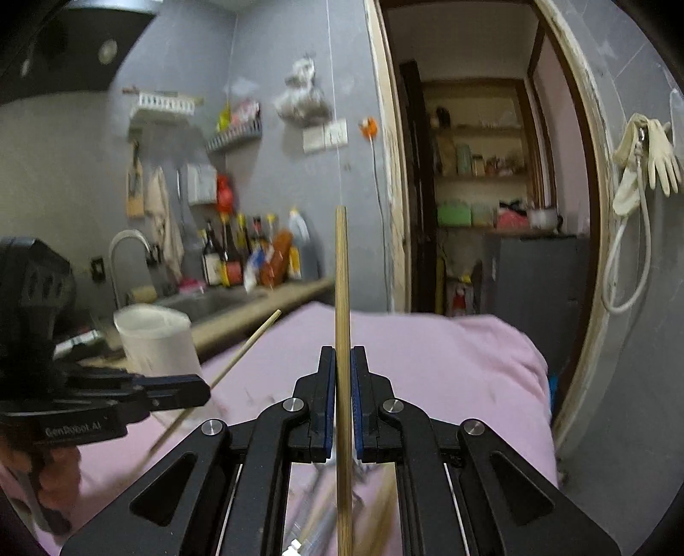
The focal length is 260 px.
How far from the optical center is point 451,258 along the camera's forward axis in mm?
1941

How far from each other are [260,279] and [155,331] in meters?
0.694

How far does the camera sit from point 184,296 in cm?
84.1

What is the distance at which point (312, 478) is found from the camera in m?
0.188

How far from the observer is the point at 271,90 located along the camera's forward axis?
2.781 ft

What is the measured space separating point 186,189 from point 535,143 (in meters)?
2.180

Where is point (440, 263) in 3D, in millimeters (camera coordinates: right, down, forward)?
(749, -162, 1844)

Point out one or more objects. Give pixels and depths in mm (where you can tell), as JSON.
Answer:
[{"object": "open doorway", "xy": [492, 193], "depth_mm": 1671}, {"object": "darker wooden chopstick", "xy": [341, 274]}, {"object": "hose", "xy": [644, 208]}]

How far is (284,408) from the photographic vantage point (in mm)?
76

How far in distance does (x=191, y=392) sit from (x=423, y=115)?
1.910 metres

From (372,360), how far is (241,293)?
0.588 meters

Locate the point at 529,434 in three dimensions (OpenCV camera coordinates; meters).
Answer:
(0.193, 0.151, 0.182)

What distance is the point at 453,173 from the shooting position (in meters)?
1.743

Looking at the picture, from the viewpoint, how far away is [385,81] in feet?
2.191

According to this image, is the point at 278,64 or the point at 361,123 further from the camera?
the point at 278,64

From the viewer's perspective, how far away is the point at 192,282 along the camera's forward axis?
3.029 ft

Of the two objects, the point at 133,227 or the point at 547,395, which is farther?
the point at 133,227

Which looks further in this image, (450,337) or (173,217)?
(173,217)
